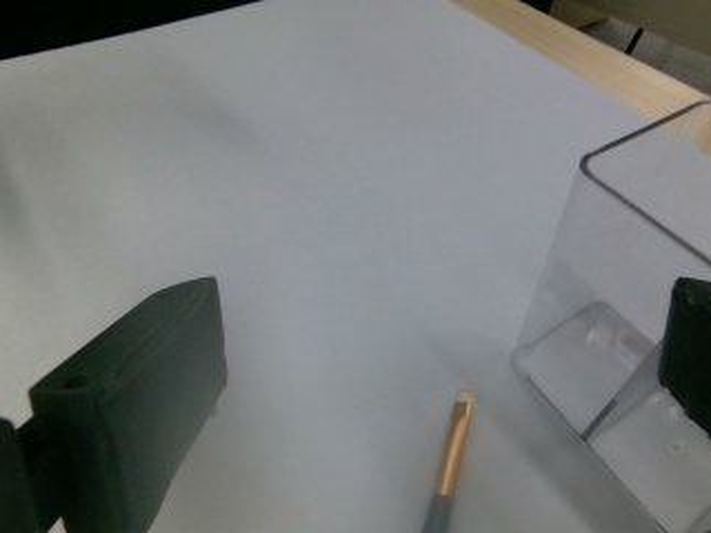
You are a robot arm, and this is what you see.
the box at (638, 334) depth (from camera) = 12 cm
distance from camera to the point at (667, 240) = 10 cm
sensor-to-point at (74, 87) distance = 35 cm
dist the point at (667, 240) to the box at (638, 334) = 3 cm
